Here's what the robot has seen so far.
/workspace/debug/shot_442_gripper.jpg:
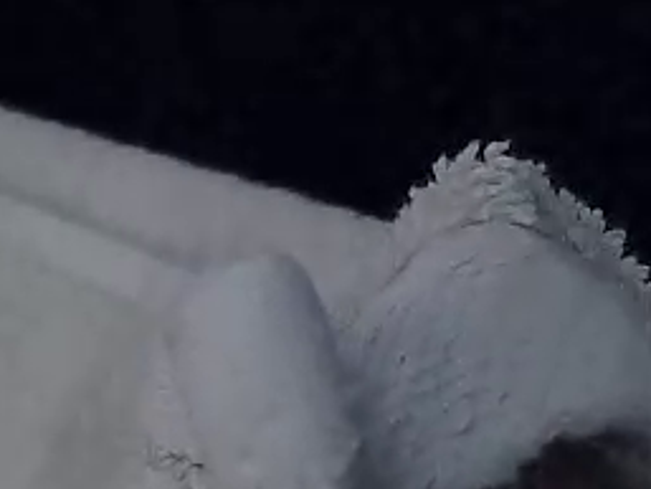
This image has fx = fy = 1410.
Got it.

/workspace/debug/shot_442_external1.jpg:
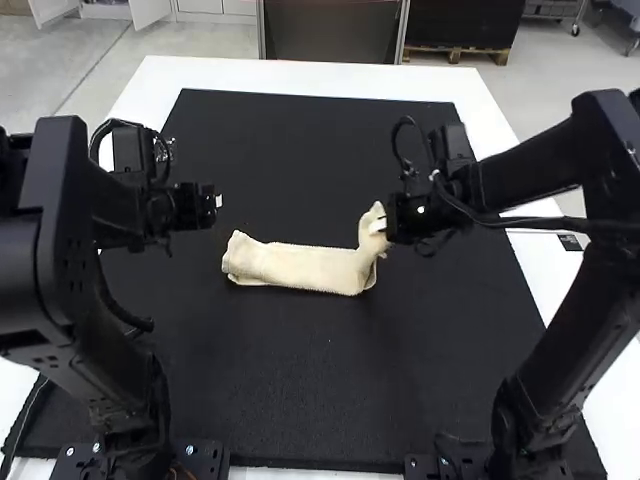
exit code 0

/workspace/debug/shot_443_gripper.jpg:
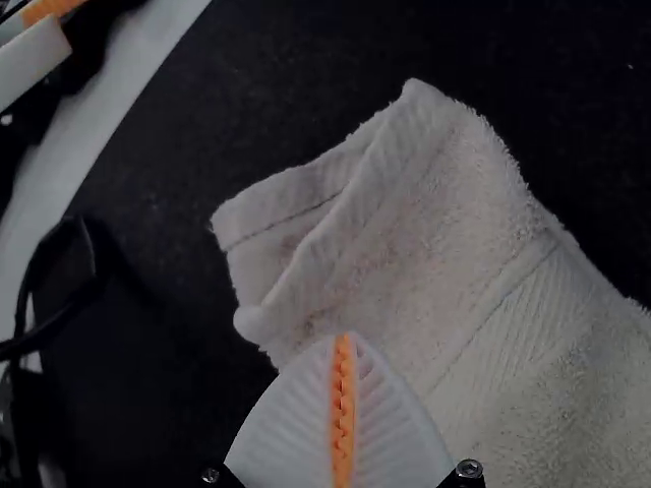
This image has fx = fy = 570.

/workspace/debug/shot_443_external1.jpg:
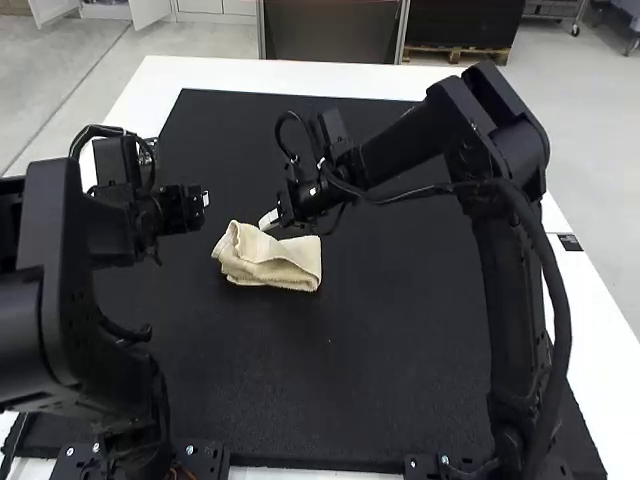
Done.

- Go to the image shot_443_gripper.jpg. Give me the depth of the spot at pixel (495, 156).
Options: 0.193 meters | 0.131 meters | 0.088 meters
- 0.193 meters
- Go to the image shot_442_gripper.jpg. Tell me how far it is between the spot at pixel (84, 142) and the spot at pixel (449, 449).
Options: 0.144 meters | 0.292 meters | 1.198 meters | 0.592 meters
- 0.144 meters
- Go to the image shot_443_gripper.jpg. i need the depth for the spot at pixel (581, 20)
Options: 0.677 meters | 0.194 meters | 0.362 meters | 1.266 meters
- 0.194 meters
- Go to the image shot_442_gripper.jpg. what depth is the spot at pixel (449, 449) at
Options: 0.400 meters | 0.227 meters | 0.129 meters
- 0.129 meters
